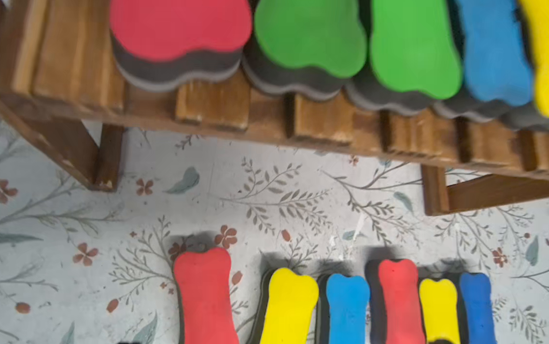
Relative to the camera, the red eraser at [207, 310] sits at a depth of 21.1 centimeters.
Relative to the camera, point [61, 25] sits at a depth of 9.8 centimeters.
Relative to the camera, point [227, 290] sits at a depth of 21.8 centimeters.
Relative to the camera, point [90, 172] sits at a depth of 19.5 centimeters.
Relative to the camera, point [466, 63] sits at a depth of 11.9 centimeters.
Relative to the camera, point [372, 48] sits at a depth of 10.6 centimeters.
